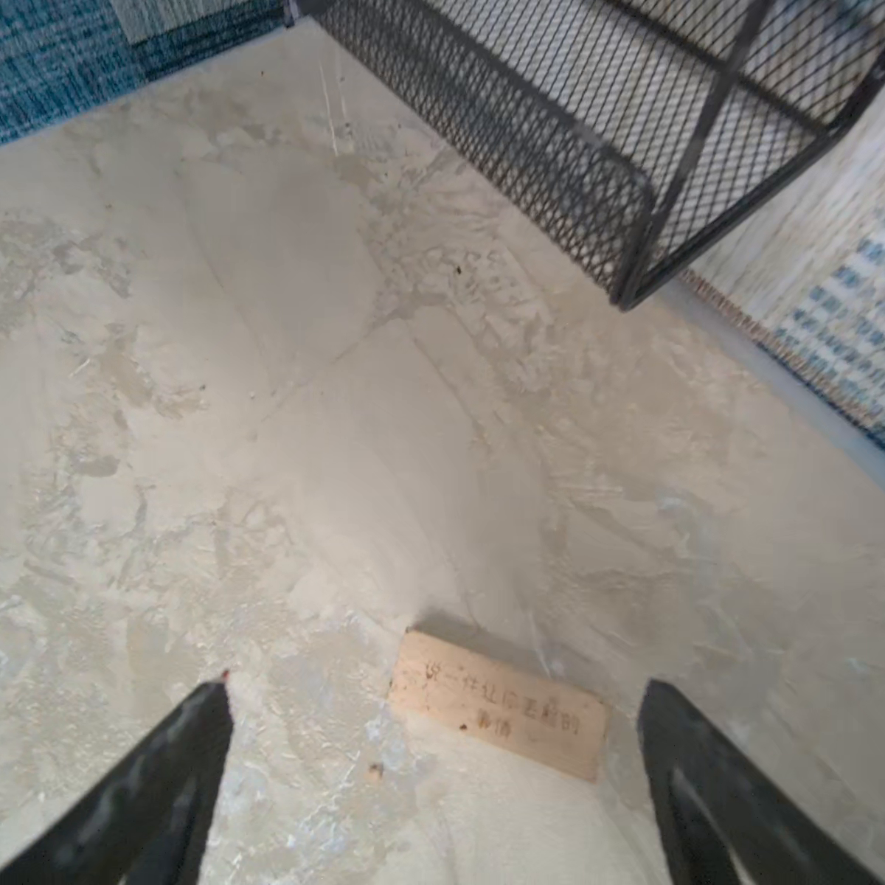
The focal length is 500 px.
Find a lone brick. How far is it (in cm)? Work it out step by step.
Location: (499, 702)
Edges: (395, 665), (605, 743)
Size in the image = √((605 - 395)² + (743 - 665)²) = 224 px
Physical size ≈ 7.6 cm
Depth = focal length · physical size / size in the image = 500 · 7.6 / 224 = 17.0 cm
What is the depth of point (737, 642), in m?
0.196
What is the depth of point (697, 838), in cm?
8.0
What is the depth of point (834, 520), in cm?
21.7
